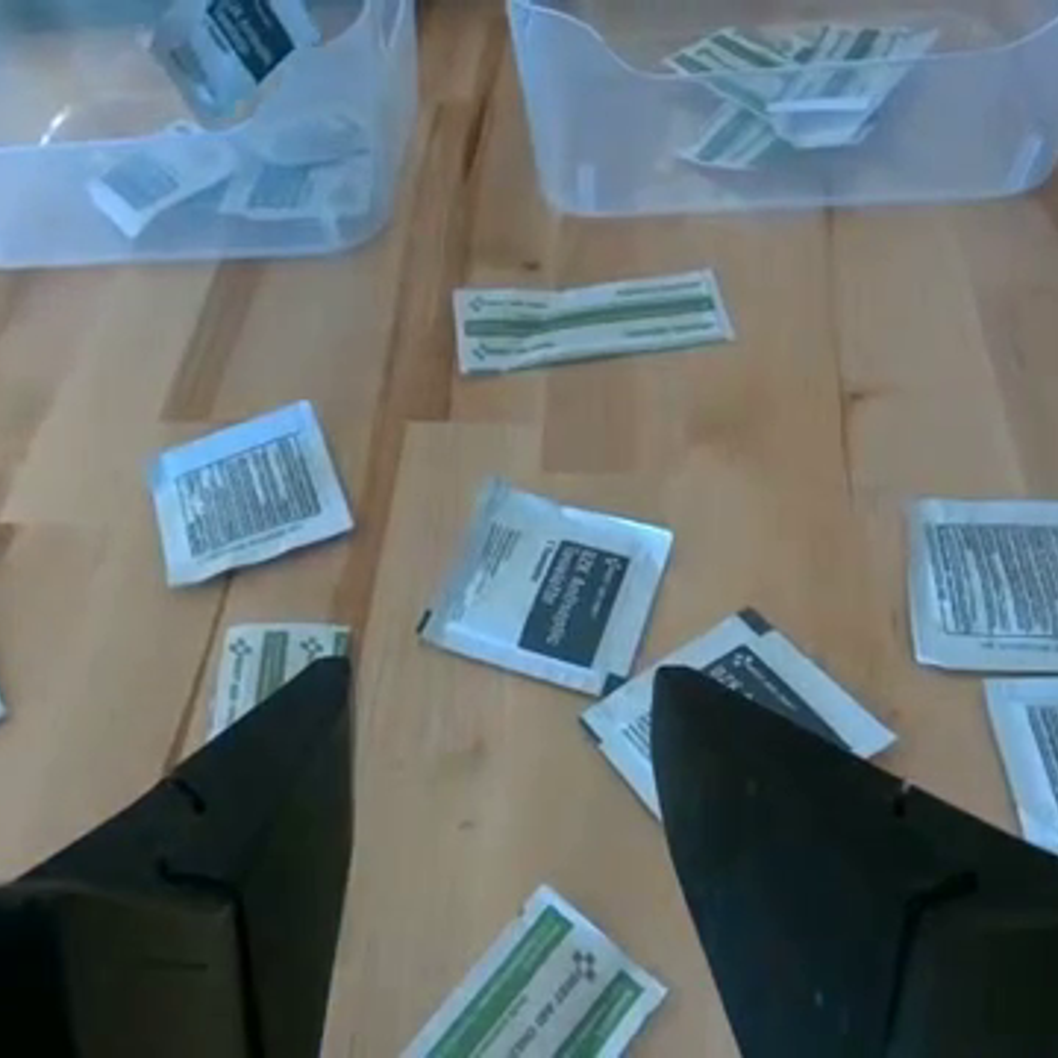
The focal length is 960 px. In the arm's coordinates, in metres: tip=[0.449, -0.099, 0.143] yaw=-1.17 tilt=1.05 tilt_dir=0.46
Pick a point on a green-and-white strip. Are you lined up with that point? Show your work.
Green-and-white strip: at (556, 997)
Where the gripper would land if it went straight down: (530, 997)
Error right in the image ≈ 0.005 m
Error up in the image ≈ 0.000 m
Image right, in the arm's axes = (cos(yaw), sin(yaw)) = (cos(-1.17), sin(-1.17)) = (0.390, -0.921)
Image up, in the arm's axes = (-sin(yaw), cos(yaw)) = (0.921, 0.390)
Move = error right · image right + error up · image up = 0.005 · (0.390, -0.921) + 0.000 · (0.921, 0.390) = (0.002, -0.005) m
Target = tip + move = (0.449, -0.099) + (0.002, -0.005) = (0.451, -0.104) m
Length of the move = √(0.002² + (-0.005)²) = 0.005 m
Lined up (within 0.02 m)? 0.005 < 0.02, so yes
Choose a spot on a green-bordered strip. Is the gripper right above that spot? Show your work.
Green-bordered strip: at (480, 1015)
Where the gripper would land if it went straight down: (530, 997)
Error right in the image ≈ -0.011 m
Error up in the image ≈ -0.003 m
Image right, in the arm's axes = (cos(yaw), sin(yaw)) = (cos(-1.17), sin(-1.17)) = (0.390, -0.921)
Image up, in the arm's axes = (-sin(yaw), cos(yaw)) = (0.921, 0.390)
Move = error right · image right + error up · image up = -0.011 · (0.390, -0.921) + (-0.003) · (0.921, 0.390) = (-0.007, 0.009) m
Target = tip + move = (0.449, -0.099) + (-0.007, 0.009) = (0.442, -0.090) m
Length of the move = √((-0.007)² + 0.009²) = 0.011 m
Lined up (within 0.02 m)? 0.011 < 0.02, so yes
